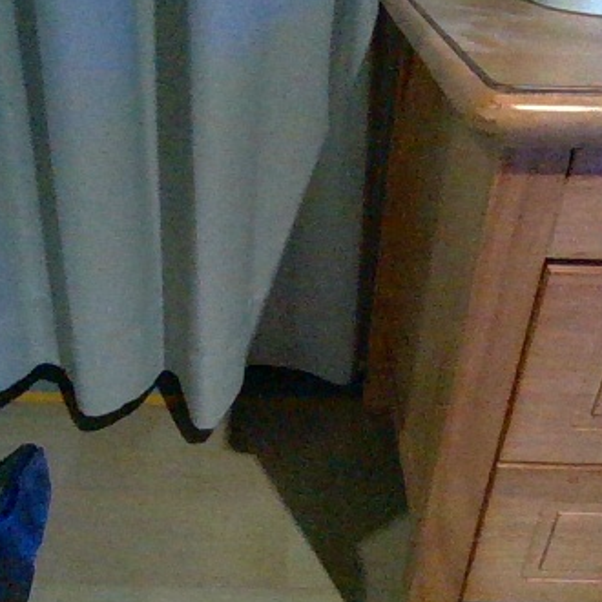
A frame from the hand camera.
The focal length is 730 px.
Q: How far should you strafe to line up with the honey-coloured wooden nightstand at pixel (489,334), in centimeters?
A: Close to 11.7 centimeters to the right.
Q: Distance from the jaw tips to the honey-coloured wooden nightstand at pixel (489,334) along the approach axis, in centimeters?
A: Roughly 27.8 centimeters.
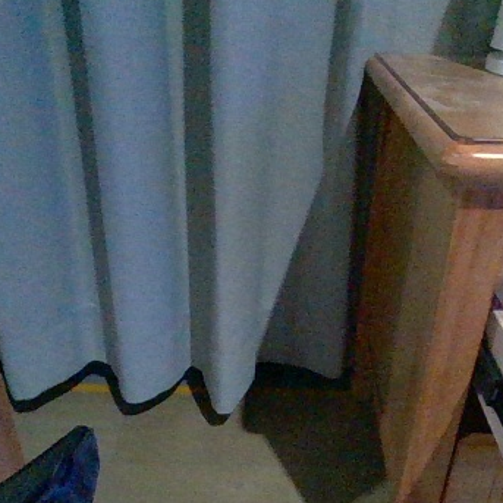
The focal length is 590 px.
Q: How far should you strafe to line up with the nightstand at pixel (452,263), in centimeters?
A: Close to 11.0 centimeters to the right.
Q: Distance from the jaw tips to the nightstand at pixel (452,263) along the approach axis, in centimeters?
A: Roughly 28.2 centimeters.
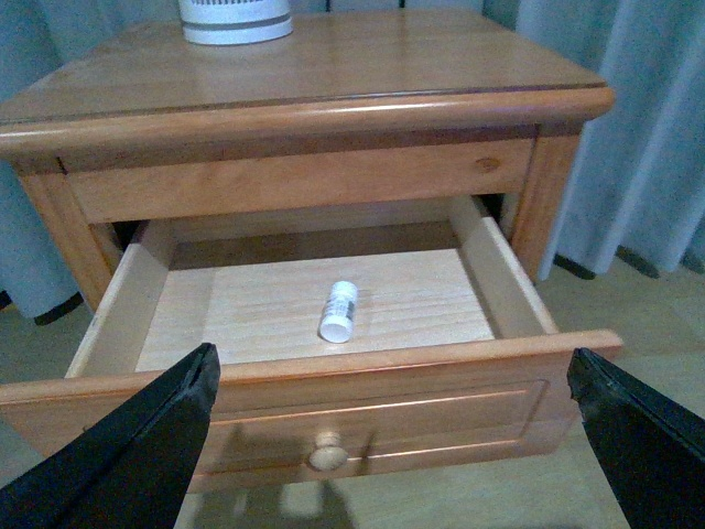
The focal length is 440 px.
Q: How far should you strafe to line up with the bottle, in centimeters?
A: Close to 2.0 centimeters to the left.
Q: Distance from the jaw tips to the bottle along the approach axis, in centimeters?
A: Roughly 25.3 centimeters.
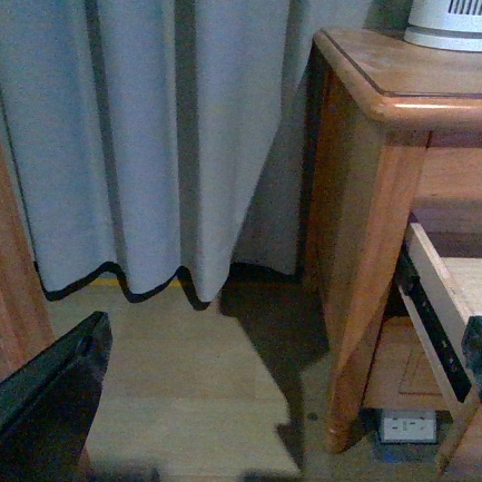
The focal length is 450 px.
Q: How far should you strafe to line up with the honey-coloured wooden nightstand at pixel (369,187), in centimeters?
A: Close to 10.5 centimeters to the right.
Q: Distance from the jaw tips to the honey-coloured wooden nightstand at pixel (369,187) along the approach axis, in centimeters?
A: Roughly 30.1 centimeters.
